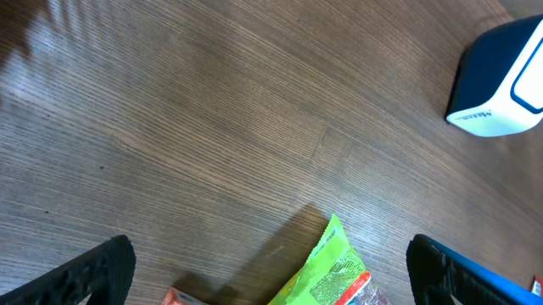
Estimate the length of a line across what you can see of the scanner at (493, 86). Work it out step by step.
True span ≈ 12.9 cm
Edge pixels: (493, 28), (493, 136)
Apparent span = 136 − 28 = 108 px
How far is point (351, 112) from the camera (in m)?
0.289
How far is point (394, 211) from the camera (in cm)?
31.9
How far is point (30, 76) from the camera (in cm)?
18.4
